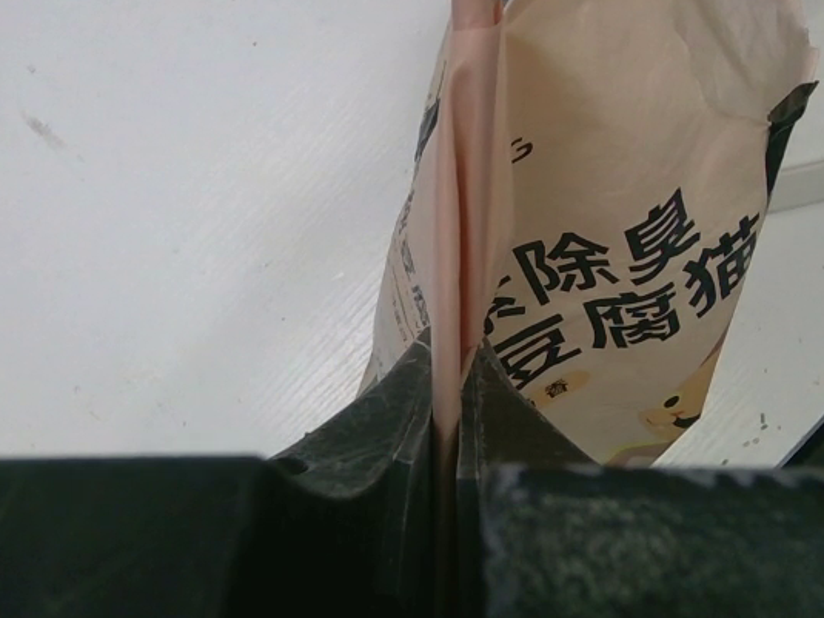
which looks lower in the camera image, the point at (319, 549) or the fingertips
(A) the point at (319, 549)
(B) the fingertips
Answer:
(A) the point at (319, 549)
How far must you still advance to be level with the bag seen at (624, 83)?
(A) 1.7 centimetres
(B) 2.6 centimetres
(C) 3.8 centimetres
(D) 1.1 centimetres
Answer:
(C) 3.8 centimetres
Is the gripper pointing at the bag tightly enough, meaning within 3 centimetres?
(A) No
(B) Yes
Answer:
(A) No
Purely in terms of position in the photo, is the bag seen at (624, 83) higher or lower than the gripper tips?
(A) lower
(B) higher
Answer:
(B) higher
